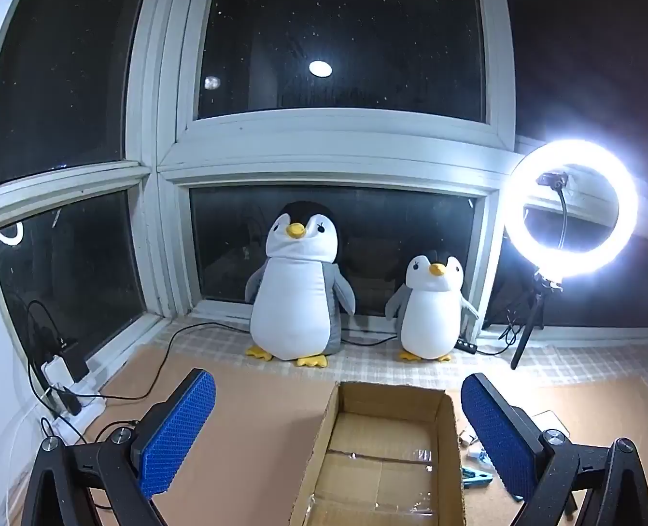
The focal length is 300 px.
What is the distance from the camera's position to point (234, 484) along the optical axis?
0.941 feet

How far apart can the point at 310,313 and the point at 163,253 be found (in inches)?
15.49

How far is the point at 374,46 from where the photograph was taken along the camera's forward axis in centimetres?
45.1

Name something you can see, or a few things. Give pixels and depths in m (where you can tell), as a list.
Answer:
- empty cardboard box (453, 480): 0.245 m
- power strip (91, 412)

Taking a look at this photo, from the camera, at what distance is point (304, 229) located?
0.51 m

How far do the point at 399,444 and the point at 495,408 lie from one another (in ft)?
1.12

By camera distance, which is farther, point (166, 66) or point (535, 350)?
point (535, 350)

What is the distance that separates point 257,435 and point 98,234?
0.50m

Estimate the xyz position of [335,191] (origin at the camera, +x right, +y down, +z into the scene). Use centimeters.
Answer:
(2.2, -14.6, 59.3)

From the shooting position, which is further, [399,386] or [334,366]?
[334,366]

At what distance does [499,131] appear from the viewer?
443mm

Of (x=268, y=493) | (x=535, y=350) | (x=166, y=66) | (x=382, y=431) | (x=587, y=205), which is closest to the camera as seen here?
(x=268, y=493)

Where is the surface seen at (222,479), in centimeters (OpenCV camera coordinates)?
(-13.7, 27.5, 29.2)

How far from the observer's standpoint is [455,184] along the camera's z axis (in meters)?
0.49

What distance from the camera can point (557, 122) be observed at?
1.389ft

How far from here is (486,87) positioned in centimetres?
43.3

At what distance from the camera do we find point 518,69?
16.00 inches

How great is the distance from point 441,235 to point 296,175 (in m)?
0.32
